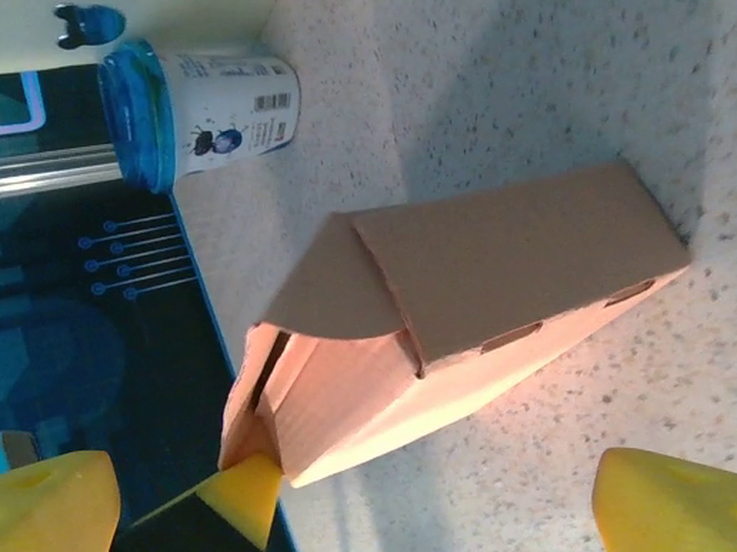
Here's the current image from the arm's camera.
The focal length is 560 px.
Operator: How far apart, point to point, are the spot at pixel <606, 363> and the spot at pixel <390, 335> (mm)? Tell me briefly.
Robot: Best guess: 118 mm.
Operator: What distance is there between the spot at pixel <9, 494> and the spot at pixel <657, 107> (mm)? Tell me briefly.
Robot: I get 185 mm.
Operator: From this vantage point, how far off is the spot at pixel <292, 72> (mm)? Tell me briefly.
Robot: 367 mm or so.
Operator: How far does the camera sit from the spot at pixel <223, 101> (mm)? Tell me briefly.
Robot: The spot at pixel <223, 101> sits about 337 mm away.
